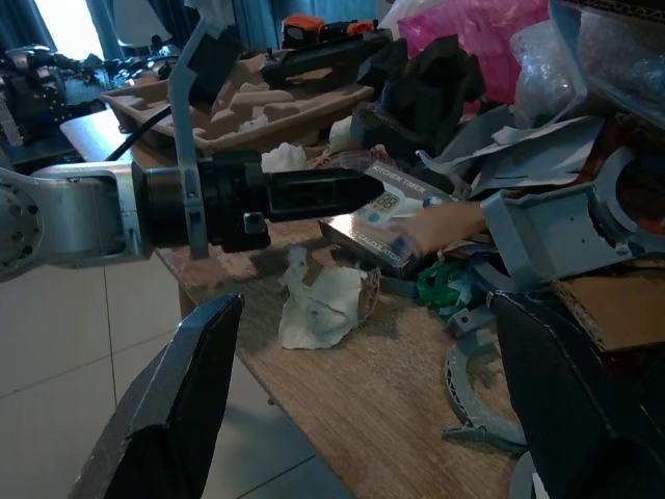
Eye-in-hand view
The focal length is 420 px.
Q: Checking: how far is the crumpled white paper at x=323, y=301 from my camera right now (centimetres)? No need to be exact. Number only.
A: 25
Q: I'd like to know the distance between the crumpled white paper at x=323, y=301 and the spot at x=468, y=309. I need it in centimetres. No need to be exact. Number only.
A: 8
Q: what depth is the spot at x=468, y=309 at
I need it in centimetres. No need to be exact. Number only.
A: 23
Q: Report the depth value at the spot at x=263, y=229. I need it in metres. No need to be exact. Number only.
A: 0.26
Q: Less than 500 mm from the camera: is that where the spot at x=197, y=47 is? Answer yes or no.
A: Yes.
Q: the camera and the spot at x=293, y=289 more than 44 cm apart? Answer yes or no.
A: No.
